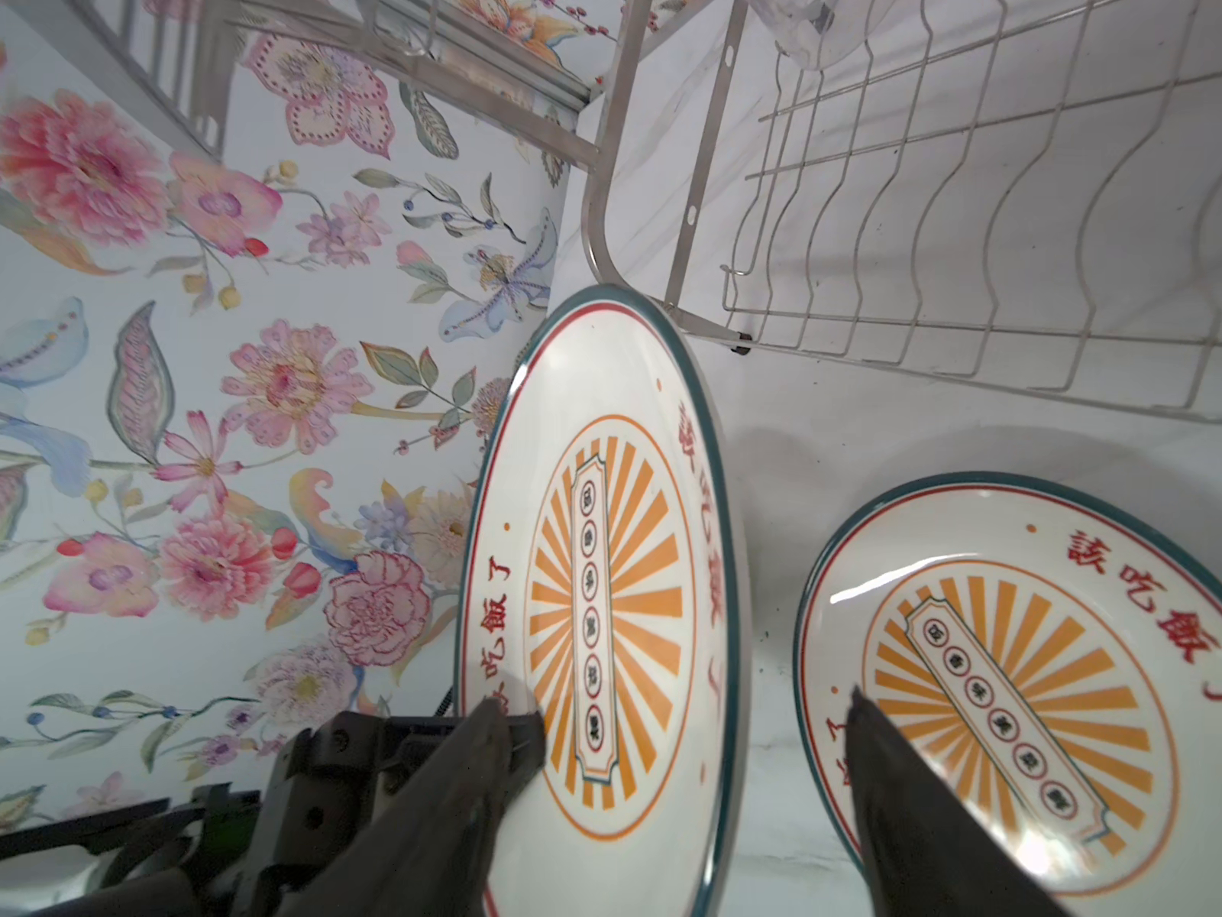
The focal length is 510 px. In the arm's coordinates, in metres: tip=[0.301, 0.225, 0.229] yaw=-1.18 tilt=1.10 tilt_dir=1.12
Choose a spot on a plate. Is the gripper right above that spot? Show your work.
Plate: at (1069, 666)
Going straight down, the gripper lands at: (710, 717)
Gap right in the image ≈ 0.006 m
Gap up in the image ≈ -0.008 m (measured in the arm's xy plane; from this camera angle, the point appears above the landing spot)
Image right, in the arm's axes = (cos(yaw), sin(yaw)) = (cos(-1.18), sin(-1.18)) = (0.381, -0.925)
Image up, in the arm's axes = (-sin(yaw), cos(yaw)) = (0.925, 0.381)
Move = gap right * image right + gap up * image up = 0.006 * (0.381, -0.925) + (-0.008) * (0.925, 0.381) = (-0.005, -0.009) m
New position = tip + move = (0.301, 0.225) + (-0.005, -0.009) = (0.296, 0.216) m
Distance to move = sqrt((-0.005)^2 + (-0.009)^2) = 0.010 m
Lined up (within 0.02 m)? 0.010 < 0.02, so yes
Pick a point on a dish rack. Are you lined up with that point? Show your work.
Dish rack: at (1156, 163)
Going straight down, the gripper lands at: (710, 717)
Gap right in the image ≈ 0.067 m
Gap up in the image ≈ 0.182 m
Image right, in the arm's axes = (cos(yaw), sin(yaw)) = (cos(-1.18), sin(-1.18)) = (0.381, -0.925)
Image up, in the arm's axes = (-sin(yaw), cos(yaw)) = (0.925, 0.381)
Move = gap right * image right + gap up * image up = 0.067 * (0.381, -0.925) + 0.182 * (0.925, 0.381) = (0.194, 0.007) m
New position = tip + move = (0.301, 0.225) + (0.194, 0.007) = (0.495, 0.232) m
Distance to move = sqrt(0.194^2 + 0.007^2) = 0.194 m
Lined up (within 0.02 m)? 0.194 >= 0.02, so no
